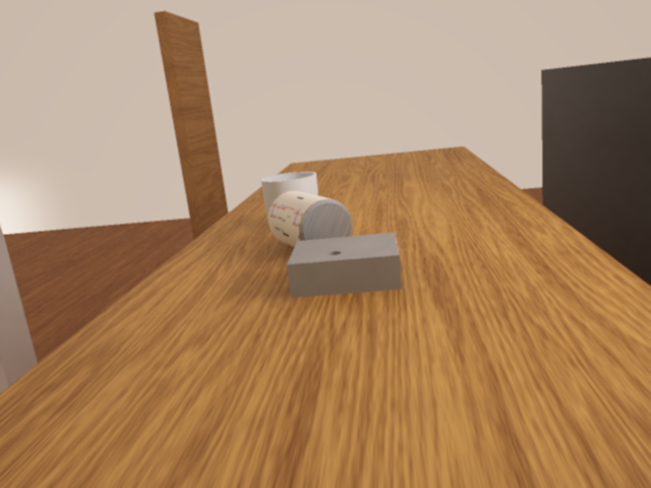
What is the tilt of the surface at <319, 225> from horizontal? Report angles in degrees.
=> 90
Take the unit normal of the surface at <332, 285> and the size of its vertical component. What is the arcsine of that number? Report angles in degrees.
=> 0
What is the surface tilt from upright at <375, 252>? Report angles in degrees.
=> 89
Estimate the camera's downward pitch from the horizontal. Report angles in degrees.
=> 15
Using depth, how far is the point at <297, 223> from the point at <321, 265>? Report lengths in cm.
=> 13
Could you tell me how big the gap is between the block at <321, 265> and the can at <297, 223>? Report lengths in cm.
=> 2
